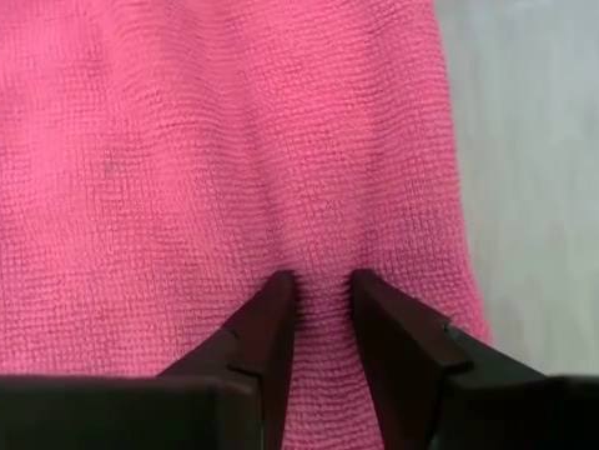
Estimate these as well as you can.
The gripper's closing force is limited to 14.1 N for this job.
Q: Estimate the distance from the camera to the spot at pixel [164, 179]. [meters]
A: About 0.100 m
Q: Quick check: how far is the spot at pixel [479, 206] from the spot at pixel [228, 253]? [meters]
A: About 0.066 m
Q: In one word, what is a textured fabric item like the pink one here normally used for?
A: Wiping
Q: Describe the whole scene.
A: A bright pink, finely textured piece of fabric fills most of the view, with soft folds running through it. Two dark gripper fingers reach in from the bottom, and a plain pale grey surface shows along the right side.
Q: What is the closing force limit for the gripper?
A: It is 14.1 N.
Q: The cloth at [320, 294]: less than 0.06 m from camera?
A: No
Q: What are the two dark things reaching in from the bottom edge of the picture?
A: They are the fingers of the gripper that the camera is mounted on.
